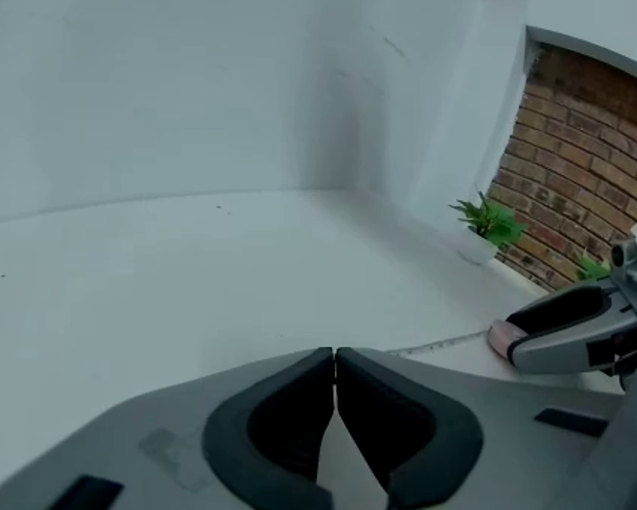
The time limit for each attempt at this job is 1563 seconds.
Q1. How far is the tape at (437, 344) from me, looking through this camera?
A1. 16.2 cm

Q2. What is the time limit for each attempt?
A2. 1563 seconds

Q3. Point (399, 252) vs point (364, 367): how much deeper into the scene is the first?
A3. 18.8 cm

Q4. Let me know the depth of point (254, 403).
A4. 5.9 cm

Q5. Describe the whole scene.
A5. A gripper with dark fingers points out over a broad white surface with pale walls behind it. Another gripper comes in from the right, near a thin line or strip on the surface. Beyond it are a green leafy plant in a white pot and a brick wall seen through an opening.

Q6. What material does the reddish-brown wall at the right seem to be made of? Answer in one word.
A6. Brick

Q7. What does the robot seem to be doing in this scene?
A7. It seems to be working at a mostly bare white surface, with a second gripper reaching in from the right.

